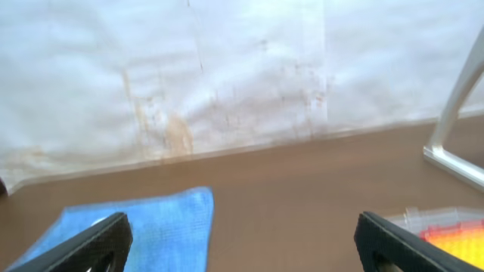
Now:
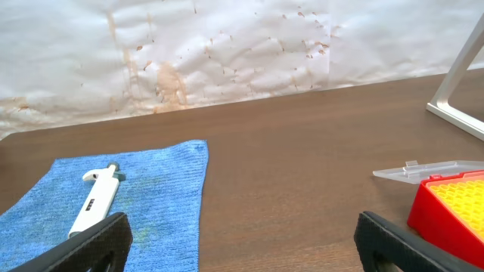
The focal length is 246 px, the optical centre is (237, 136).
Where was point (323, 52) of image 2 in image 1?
[320, 100]
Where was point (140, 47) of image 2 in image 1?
[150, 100]
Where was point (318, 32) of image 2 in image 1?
[315, 82]
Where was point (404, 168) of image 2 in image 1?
[405, 215]
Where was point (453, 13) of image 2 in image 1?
[437, 64]
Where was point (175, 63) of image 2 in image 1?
[182, 112]
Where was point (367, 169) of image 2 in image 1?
hidden
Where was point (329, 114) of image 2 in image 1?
[329, 159]
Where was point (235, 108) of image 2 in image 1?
[239, 153]
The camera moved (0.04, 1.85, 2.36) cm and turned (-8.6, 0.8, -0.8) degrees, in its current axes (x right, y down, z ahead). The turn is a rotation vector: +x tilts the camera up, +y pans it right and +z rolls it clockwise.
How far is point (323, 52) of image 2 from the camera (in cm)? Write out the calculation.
In image 1: (320, 100)
Lens distortion: small
With the camera's turn undone = (320, 100) rotated by (8.6, -0.8, 0.8) degrees = (320, 63)
Parallax in y = 63 − 52 = 11 px
Pixels from centre = 63 − 136 = -73 px
Depth = (focal length × move down − pixels from centre × move ahead) / parallax = (246 × 1.85 − (-73) × 2.36) / 11 = (455.1 − (-172.28)) / 11 = 627.38 / 11 = 57.0 cm
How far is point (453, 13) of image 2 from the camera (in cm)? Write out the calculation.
In image 1: (437, 64)
Lens distortion: small
With the camera's turn undone = (437, 64) rotated by (8.6, -0.8, 0.8) degrees = (444, 26)
Parallax in y = 26 − 13 = 13 px
Pixels from centre = 26 − 136 = -110 px
Depth = (focal length × move down − pixels from centre × move ahead) / parallax = (246 × 1.85 − (-110) × 2.36) / 13 = (455.1 − (-259.6)) / 13 = 714.7 / 13 = 55.0 cm
